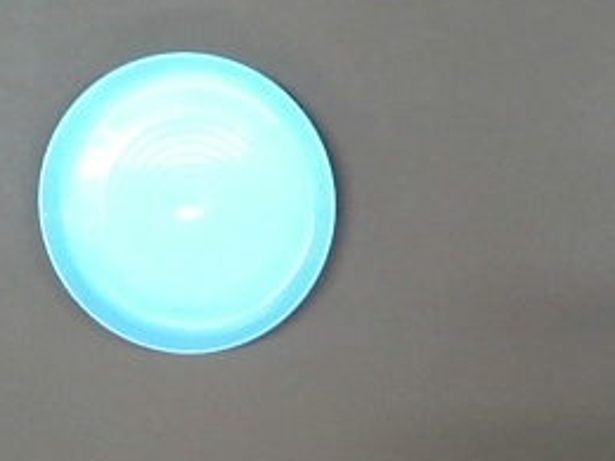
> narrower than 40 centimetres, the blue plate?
yes
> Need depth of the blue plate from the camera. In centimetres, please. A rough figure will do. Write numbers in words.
fifty-eight centimetres
